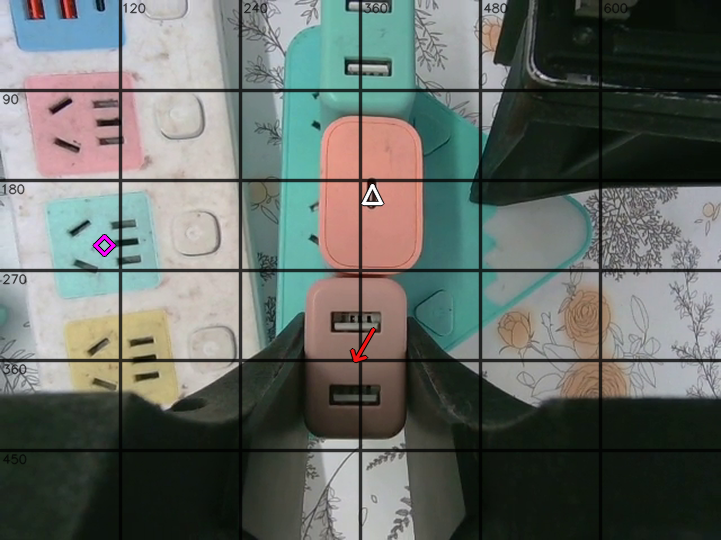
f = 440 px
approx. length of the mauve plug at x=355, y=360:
41 mm.
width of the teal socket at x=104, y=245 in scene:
34 mm.
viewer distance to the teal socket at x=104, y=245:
153 mm.
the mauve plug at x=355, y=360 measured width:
26 mm.
